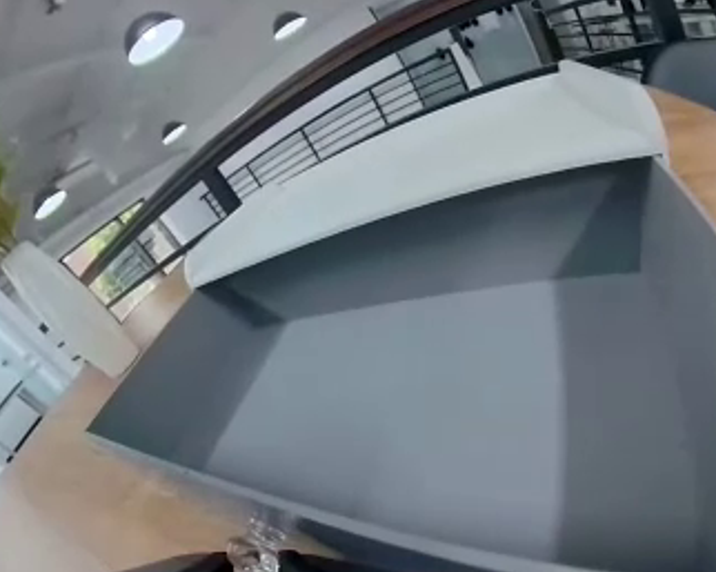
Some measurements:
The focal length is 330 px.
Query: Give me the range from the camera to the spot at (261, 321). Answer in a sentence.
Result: The camera is separated from the spot at (261, 321) by 23 cm.
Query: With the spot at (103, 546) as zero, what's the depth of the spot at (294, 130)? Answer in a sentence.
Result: How much farther the spot at (294, 130) is than the spot at (103, 546) from the camera: 593 cm.
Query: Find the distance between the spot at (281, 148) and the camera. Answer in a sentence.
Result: Along the camera's viewing axis, the spot at (281, 148) is 619 cm out.
